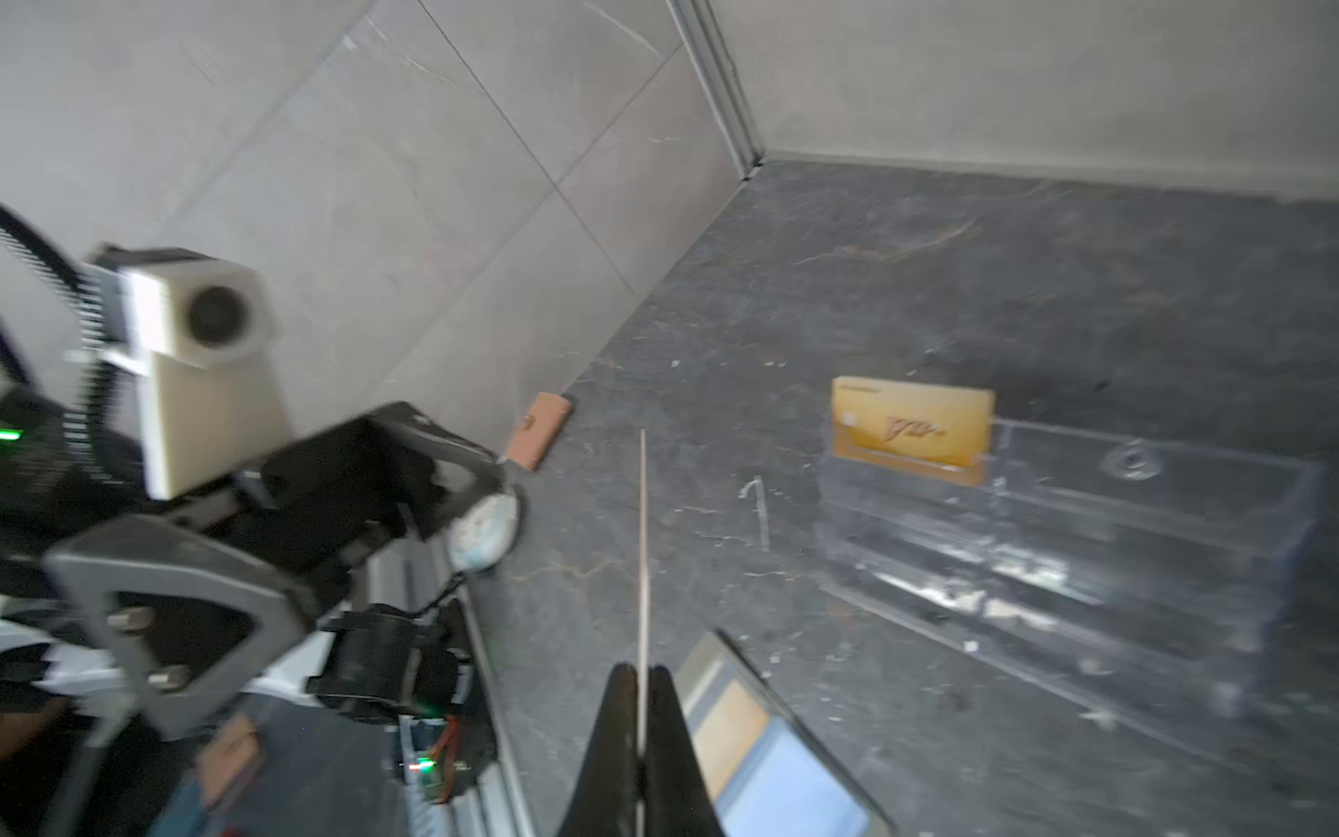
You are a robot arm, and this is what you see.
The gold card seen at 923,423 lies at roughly 11 in from the camera.
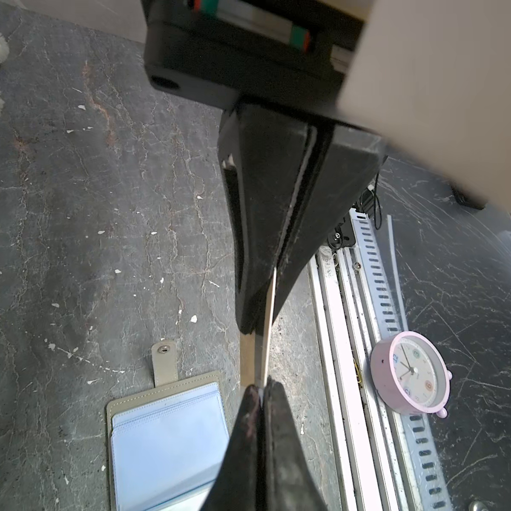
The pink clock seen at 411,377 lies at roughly 14 in from the camera.
